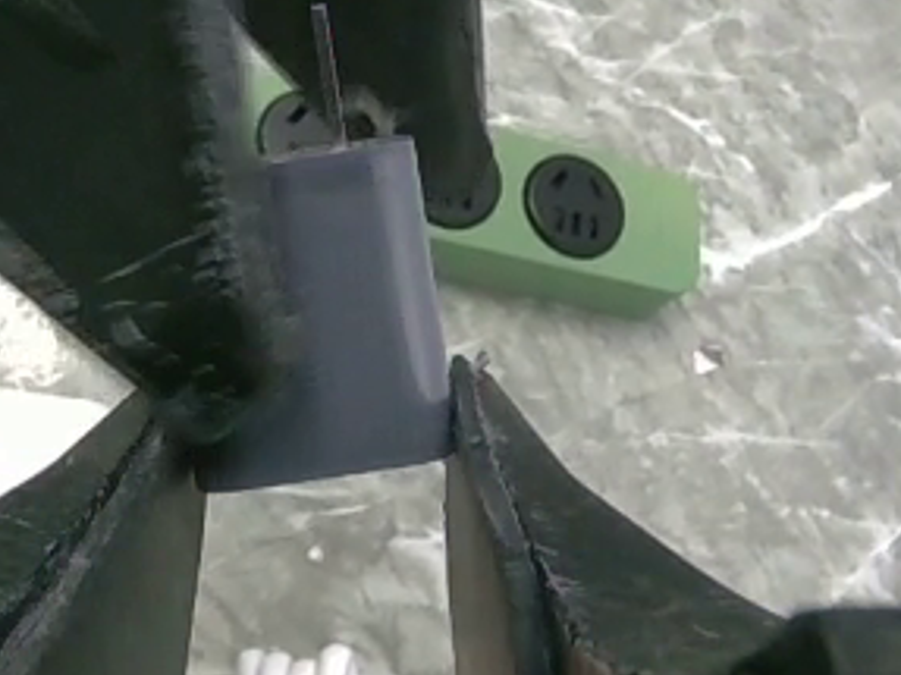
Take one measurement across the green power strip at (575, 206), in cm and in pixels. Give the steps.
True size ≈ 5.2 cm
Endpoints: (555, 299), (588, 149)
Apparent size = √((588 − 555)² + (299 − 149)²) = 154 px
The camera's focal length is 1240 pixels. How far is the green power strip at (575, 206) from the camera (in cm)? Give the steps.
Depth = focal length × true size / apparent size = 1240 × 5.2 / 154 = 41.9 cm
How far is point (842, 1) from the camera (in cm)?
52.6
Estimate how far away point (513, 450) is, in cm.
11.2
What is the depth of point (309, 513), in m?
0.37
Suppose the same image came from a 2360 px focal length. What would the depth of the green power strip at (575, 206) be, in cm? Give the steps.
Depth = focal length × true size / apparent size = 2360 × 5.2 / 154 = 79.7 cm
